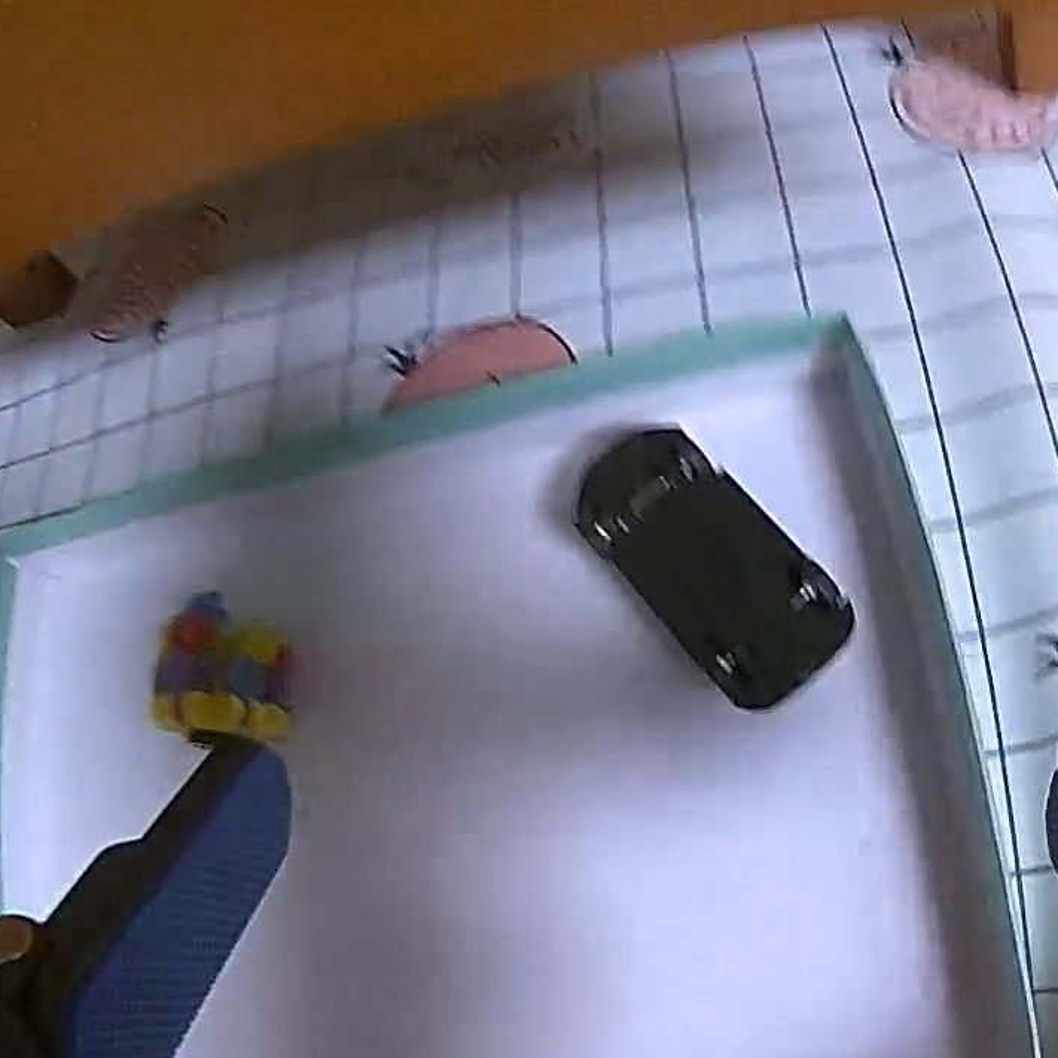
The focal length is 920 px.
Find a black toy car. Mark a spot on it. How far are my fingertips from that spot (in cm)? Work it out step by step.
Where the fingertips would meet: at (652, 696), depth ≈ 12.9 cm
Black toy car: at (756, 613), depth ≈ 20.5 cm
Ahead = object depth - fingertip depth = 20.5 - 12.9 = 7.6 cm
Right of the fingertips ≈ 2.4 cm
Down from the fingertips ≈ 0.2 cm
Straight-line distance = √(ahead² + right² + down²) = √(7.6² + 2.4² + 0.2²) = 8.0 cm
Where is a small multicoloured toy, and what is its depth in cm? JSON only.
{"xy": [217, 674], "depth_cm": 23.1}
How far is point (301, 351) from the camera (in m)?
0.312
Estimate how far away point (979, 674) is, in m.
0.215
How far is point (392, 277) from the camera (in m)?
0.317
